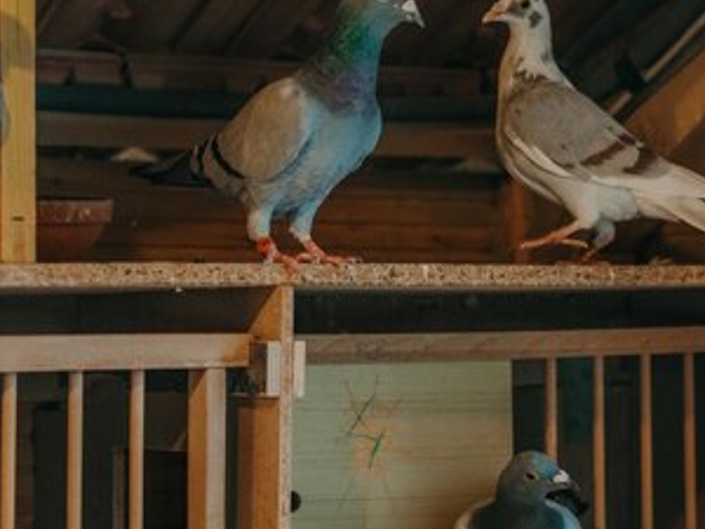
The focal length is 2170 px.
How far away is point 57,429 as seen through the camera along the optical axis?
3.49 m

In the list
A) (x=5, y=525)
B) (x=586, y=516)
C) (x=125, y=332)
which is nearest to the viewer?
(x=5, y=525)

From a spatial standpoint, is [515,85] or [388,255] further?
[388,255]

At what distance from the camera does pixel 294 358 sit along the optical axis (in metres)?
3.07

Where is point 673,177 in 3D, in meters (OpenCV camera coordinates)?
(0.50, -0.13, 3.38)

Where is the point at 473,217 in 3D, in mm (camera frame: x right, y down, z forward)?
(237, -92, 4266)

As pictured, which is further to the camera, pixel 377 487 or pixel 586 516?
pixel 586 516

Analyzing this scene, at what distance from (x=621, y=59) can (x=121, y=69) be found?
0.91 metres

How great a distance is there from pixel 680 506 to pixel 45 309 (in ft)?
4.25

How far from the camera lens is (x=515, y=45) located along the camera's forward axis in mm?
3486

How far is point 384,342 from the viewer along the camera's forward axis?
3.39 m

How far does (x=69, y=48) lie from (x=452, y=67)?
0.80m

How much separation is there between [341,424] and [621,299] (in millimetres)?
877

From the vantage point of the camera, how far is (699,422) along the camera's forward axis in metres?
4.07

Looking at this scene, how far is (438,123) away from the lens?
4.11m

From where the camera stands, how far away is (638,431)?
13.6ft

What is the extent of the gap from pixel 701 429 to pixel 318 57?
128 centimetres

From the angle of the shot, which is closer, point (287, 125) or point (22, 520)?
point (287, 125)

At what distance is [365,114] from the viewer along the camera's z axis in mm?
3190

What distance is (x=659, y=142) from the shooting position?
387cm

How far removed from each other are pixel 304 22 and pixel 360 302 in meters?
0.51

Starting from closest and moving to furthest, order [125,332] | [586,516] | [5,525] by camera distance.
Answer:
[5,525]
[125,332]
[586,516]

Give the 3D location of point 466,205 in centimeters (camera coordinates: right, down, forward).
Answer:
(22, -11, 425)
